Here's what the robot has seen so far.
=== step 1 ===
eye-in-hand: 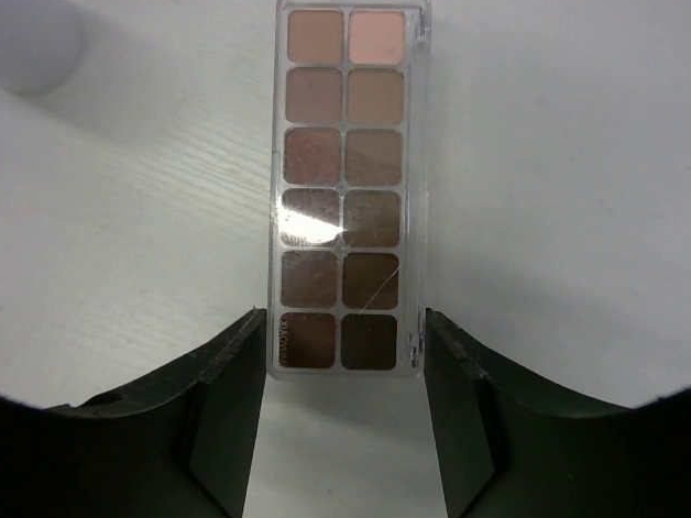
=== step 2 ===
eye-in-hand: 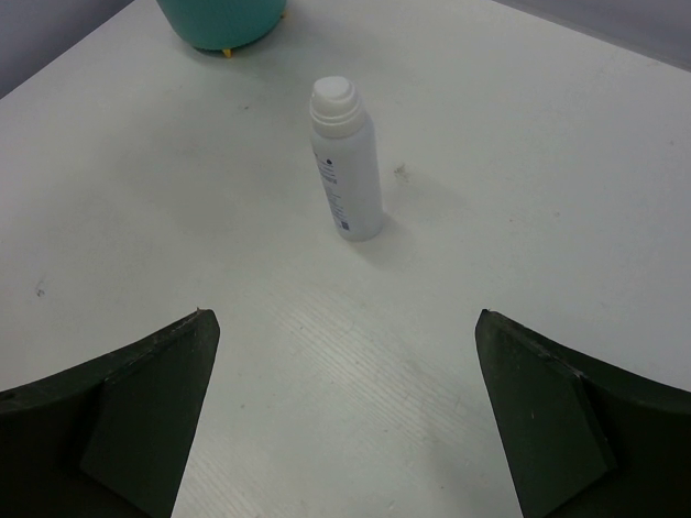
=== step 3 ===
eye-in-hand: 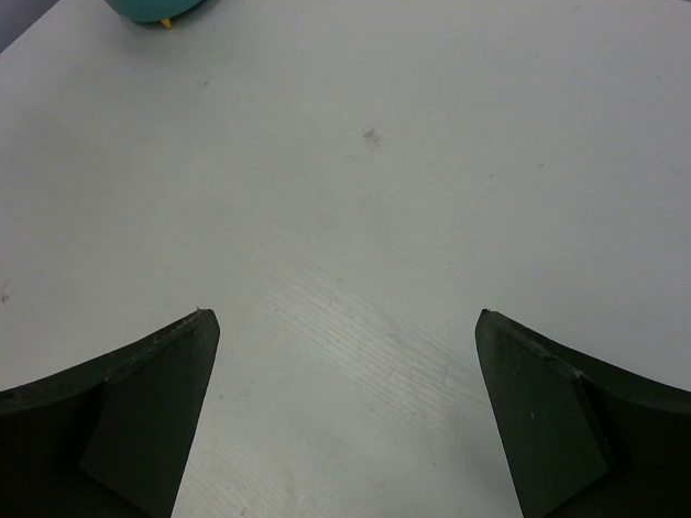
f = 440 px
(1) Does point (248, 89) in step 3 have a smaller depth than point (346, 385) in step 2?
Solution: no
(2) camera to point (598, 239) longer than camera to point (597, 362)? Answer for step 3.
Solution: yes
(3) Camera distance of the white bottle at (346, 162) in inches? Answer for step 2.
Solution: 11.2 inches
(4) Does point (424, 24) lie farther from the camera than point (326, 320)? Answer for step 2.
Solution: yes
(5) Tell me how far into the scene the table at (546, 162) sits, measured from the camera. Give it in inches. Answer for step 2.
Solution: 15.4 inches
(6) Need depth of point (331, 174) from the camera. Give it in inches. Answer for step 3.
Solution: 14.6 inches
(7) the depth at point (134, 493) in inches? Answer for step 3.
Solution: 3.6 inches
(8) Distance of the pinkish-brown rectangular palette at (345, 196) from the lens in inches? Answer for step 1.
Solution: 5.8 inches
